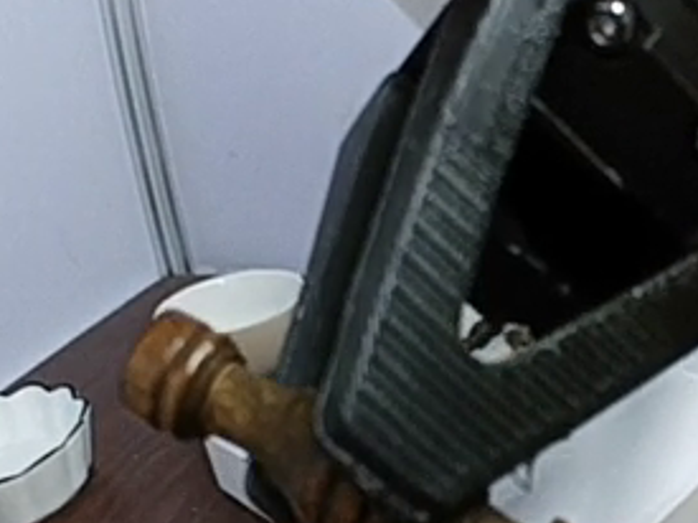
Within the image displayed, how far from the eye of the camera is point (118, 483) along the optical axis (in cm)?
53.7

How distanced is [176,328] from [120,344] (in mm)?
712

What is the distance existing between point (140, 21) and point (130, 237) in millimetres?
234

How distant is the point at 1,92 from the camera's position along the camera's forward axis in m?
0.762

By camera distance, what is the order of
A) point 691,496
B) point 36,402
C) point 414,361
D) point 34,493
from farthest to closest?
point 36,402 → point 34,493 → point 691,496 → point 414,361

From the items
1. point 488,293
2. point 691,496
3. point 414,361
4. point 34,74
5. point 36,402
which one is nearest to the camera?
point 414,361

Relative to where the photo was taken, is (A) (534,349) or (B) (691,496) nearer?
(A) (534,349)

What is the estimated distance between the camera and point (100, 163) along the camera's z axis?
0.886m

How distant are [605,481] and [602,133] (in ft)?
1.198

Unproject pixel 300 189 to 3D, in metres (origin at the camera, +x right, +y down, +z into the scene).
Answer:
(-0.050, -0.075, 0.886)

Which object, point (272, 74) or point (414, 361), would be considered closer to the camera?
point (414, 361)

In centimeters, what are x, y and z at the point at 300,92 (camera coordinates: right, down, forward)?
(-5.0, -16.8, 84.6)

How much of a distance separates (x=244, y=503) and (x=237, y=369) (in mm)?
419

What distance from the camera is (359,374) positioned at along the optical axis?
0.254 feet

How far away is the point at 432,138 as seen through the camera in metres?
0.090

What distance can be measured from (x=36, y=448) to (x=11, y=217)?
10.78 inches

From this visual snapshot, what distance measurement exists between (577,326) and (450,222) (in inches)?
0.70

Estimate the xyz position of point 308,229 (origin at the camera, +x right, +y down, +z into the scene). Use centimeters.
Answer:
(-4.3, -3.3, 90.1)

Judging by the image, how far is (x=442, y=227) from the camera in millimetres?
86

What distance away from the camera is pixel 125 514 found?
1.648ft

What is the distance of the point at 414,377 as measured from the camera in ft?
0.260

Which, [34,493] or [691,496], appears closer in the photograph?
[691,496]

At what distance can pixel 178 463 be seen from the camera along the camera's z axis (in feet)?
1.794
